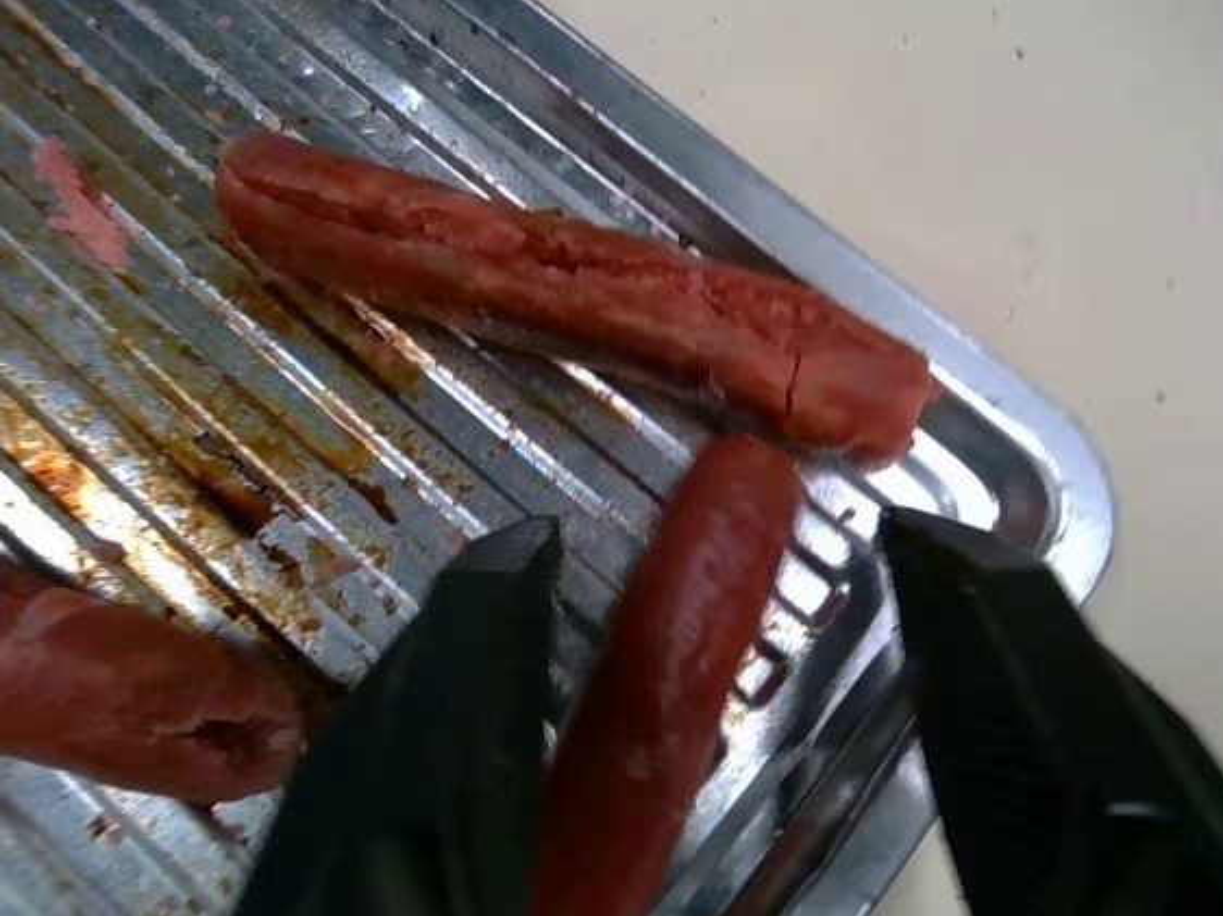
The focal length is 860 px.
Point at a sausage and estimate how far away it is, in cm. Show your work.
Position in the image: (767, 347)
Edge pixels: (219, 174), (926, 404)
Apparent span = √((926 − 219)² + (404 − 174)²) = 743 px
True span ≈ 10.5 cm
Distance = focal length × true span ÷ apparent span = 860 × 10.5 ÷ 743 = 12.2 cm
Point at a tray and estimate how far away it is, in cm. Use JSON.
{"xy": [233, 458], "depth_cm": 12.1}
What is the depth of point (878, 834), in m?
0.107
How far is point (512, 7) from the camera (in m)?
0.145
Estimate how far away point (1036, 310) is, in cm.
14.1
